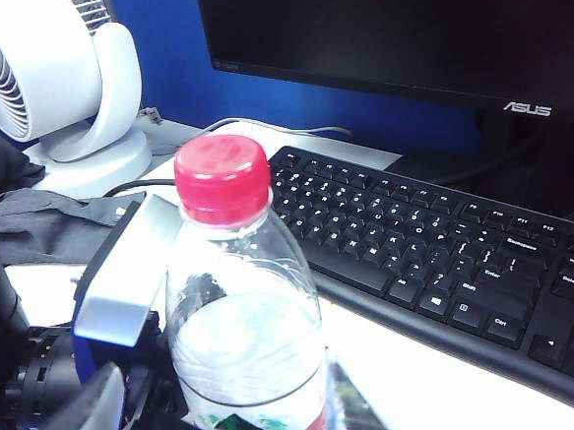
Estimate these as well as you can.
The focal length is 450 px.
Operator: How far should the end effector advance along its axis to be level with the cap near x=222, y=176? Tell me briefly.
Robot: About 7.2 cm, forward only.
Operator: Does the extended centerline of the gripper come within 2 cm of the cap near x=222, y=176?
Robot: Yes.
